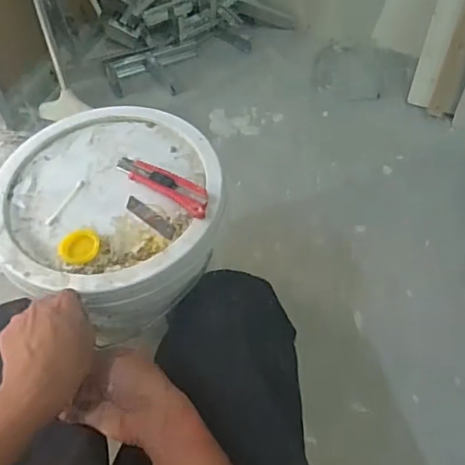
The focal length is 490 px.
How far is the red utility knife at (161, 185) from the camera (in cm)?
64.8
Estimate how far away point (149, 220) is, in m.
0.631
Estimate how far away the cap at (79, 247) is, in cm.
59.1
